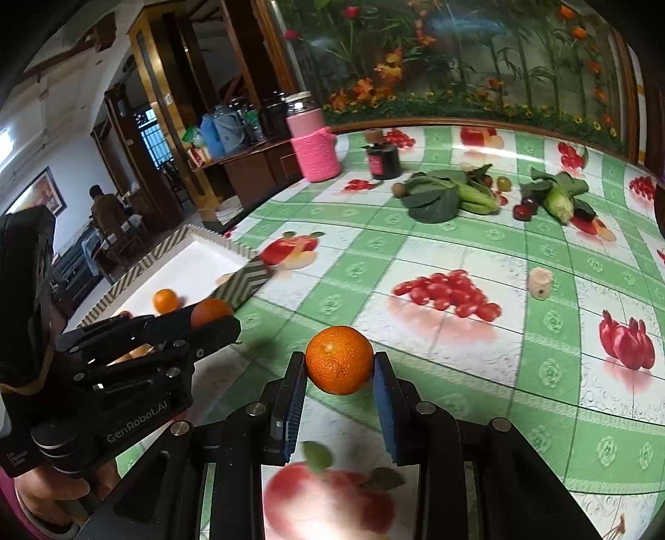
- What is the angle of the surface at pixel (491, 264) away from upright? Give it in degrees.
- 90°
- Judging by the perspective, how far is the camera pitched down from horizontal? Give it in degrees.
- 38°
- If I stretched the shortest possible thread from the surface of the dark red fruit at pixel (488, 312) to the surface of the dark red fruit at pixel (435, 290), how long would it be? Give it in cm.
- 3.0 cm
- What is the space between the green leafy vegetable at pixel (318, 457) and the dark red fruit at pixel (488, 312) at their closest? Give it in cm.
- 14.9 cm
